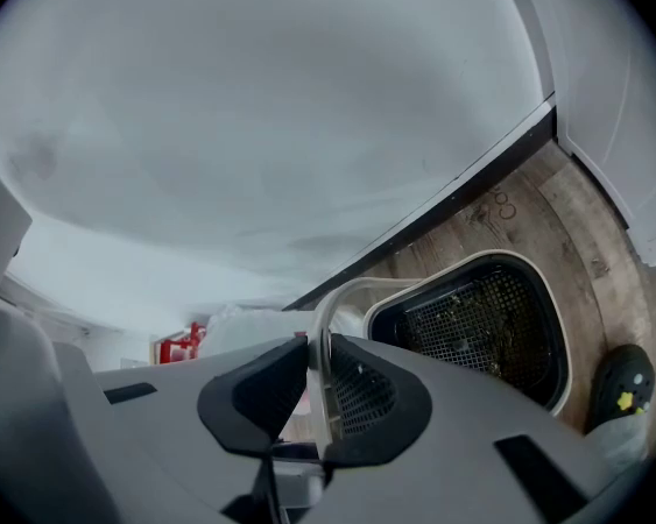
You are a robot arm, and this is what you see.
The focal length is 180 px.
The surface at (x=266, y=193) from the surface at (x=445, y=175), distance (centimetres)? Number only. 29.0
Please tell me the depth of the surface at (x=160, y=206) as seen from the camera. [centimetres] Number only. 19.3
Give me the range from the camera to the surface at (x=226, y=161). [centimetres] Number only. 16.9
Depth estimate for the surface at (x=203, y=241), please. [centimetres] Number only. 28.9
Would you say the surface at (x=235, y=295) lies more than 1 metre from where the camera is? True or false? False
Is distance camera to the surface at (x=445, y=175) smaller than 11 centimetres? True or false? False
